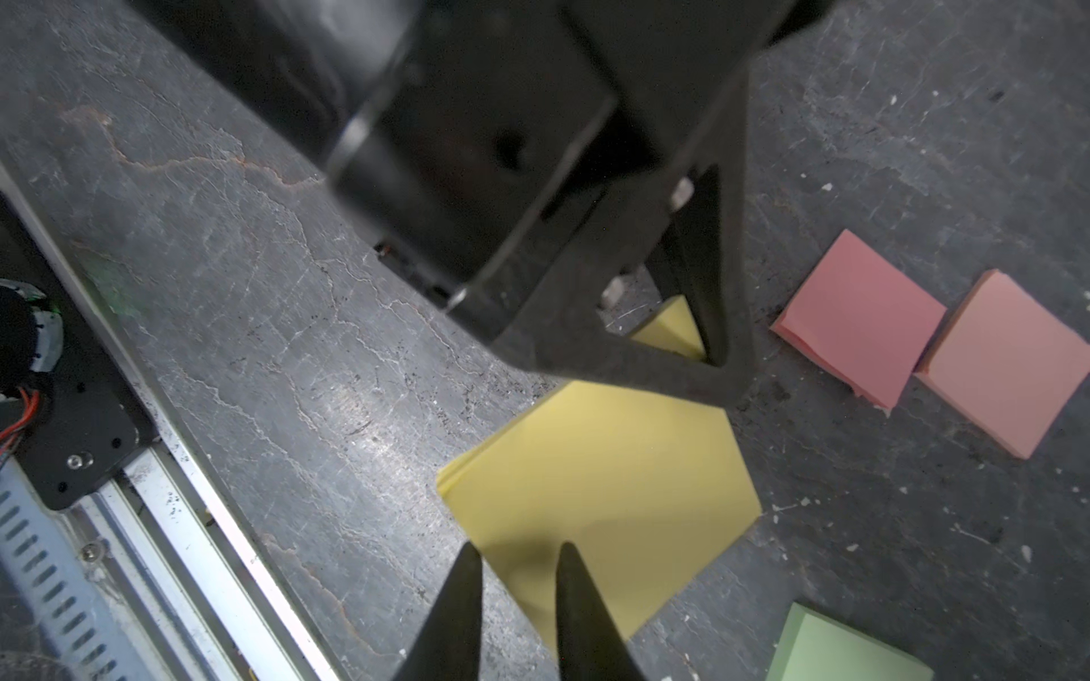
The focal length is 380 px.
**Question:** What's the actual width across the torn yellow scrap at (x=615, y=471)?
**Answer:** 0.076 m

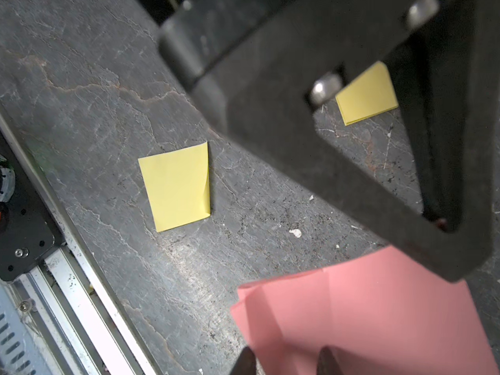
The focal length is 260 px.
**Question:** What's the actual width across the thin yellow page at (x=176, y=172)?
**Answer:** 0.065 m

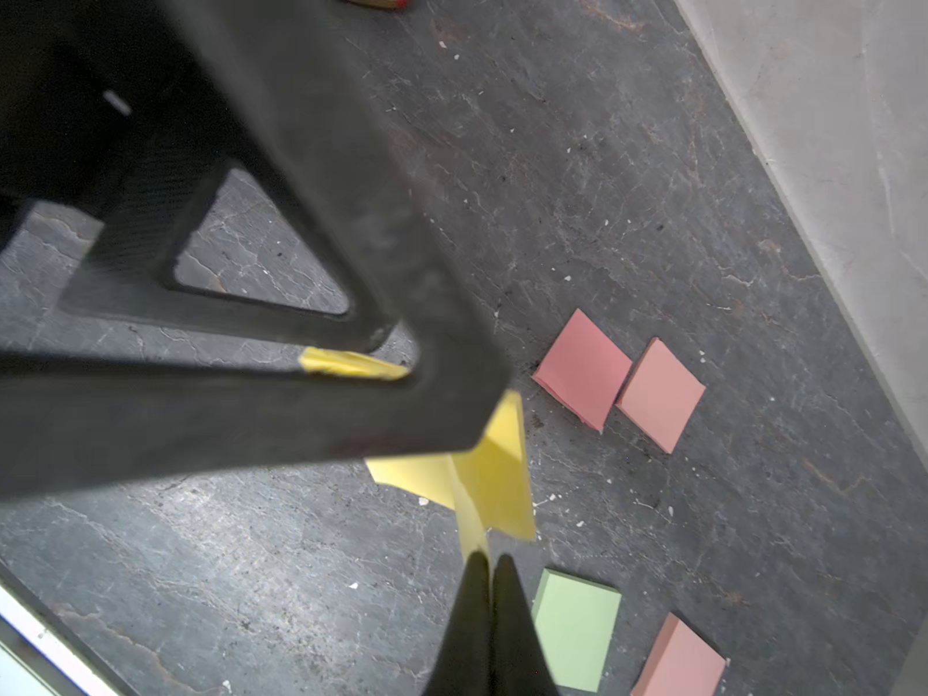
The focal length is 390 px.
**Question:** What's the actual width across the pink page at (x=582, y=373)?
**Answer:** 0.077 m

